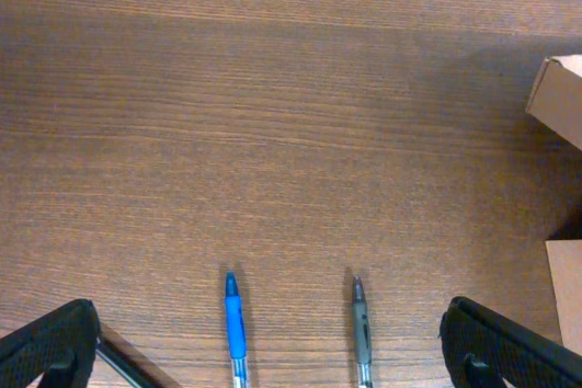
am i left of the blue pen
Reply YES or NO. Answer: NO
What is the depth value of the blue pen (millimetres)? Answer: 246 mm
